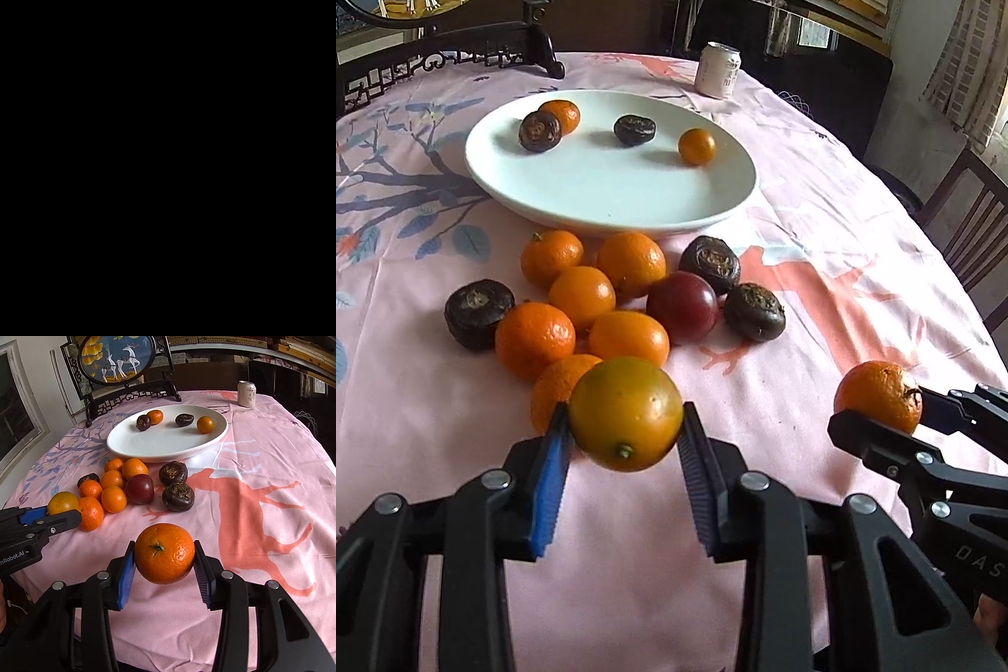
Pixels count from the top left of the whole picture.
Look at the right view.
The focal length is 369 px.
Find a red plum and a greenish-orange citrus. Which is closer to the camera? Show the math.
Red plum: pixel (682, 307), depth ~ 19.1 cm
Greenish-orange citrus: pixel (625, 414), depth ~ 9.8 cm
Compare the depths: 9.8 < 19.1
Answer: greenish-orange citrus
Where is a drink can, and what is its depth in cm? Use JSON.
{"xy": [719, 71], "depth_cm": 45.9}
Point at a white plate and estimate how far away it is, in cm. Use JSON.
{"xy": [612, 201], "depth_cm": 27.3}
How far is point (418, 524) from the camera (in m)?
0.065
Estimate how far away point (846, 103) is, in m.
1.103
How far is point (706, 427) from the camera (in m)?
0.179
